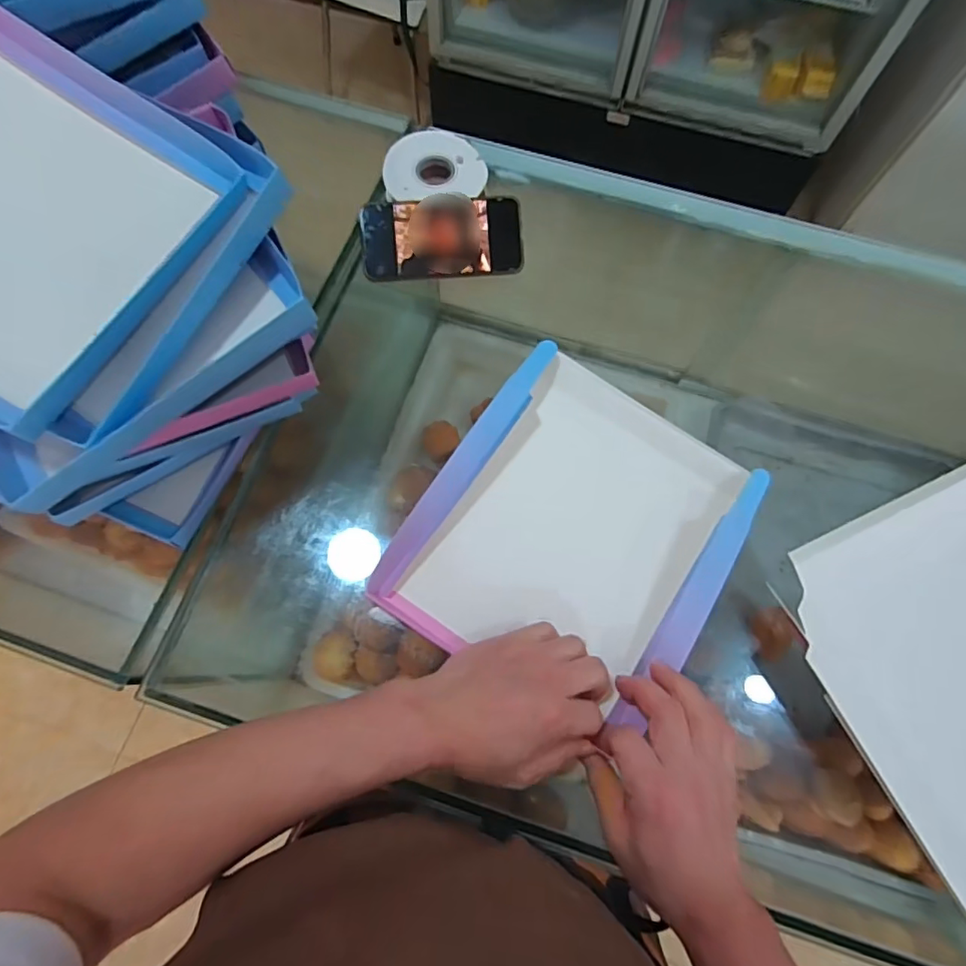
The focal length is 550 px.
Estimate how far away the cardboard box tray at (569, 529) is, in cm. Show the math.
Edge pixels: (612, 386), (450, 653)
Actual size parallel to the image plane ≈ 27.0 cm
Apparent size = √((612 − 450)² + (653 − 386)²) = 312 px
Distance = focal length × actual size / apparent size = 550 × 27.0 / 312 = 47.6 cm
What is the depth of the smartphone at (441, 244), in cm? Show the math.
Edge pixels: (360, 241), (521, 232)
Actual size parallel to the image plane ≈ 16.3 cm
Apparent size = √((521 − 360)² + (241 − 232)²) = 161 px
Distance = focal length × actual size / apparent size = 550 × 16.3 / 161 = 55.7 cm
